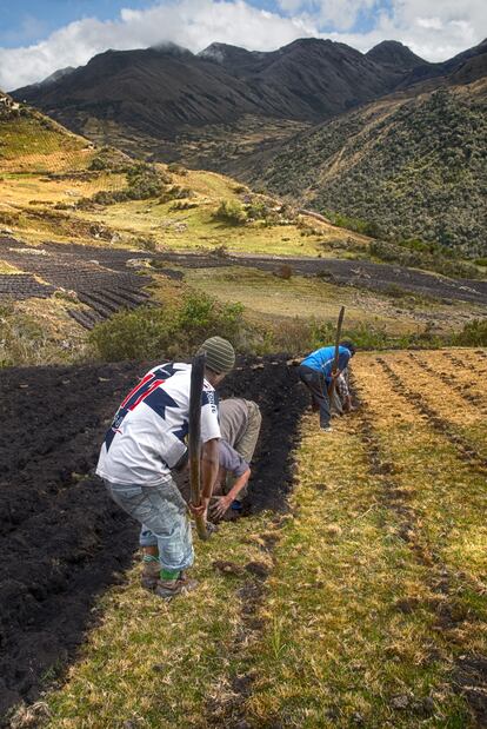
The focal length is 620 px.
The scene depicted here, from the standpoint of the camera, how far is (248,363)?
627 inches

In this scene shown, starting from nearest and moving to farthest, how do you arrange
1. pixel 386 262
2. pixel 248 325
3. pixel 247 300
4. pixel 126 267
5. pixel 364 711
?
pixel 364 711, pixel 248 325, pixel 247 300, pixel 126 267, pixel 386 262

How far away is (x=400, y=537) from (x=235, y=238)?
56768 millimetres

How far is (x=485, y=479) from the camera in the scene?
7.66 metres

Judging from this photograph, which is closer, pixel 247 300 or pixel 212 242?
pixel 247 300

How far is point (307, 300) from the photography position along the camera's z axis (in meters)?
36.9

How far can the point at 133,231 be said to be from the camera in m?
59.8

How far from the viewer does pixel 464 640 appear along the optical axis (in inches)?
171

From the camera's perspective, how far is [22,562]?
221 inches

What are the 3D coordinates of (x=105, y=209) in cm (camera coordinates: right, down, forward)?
(-1591, -1787, 7119)

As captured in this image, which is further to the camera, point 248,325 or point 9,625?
point 248,325

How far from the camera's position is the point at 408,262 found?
57.9 meters

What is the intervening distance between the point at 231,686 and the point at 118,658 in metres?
0.88

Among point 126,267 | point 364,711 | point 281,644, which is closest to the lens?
point 364,711

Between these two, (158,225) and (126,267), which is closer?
(126,267)

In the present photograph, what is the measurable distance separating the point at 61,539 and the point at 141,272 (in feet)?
114

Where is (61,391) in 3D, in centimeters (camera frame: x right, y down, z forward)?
(-373, 56, 1270)

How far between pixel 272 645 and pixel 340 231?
6479 centimetres

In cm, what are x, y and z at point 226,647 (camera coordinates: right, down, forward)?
(-12, 205, 448)

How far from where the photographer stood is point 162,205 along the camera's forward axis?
7081cm

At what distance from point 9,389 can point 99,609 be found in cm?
878

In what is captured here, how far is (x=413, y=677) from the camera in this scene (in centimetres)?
399

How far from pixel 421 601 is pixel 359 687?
45.9 inches
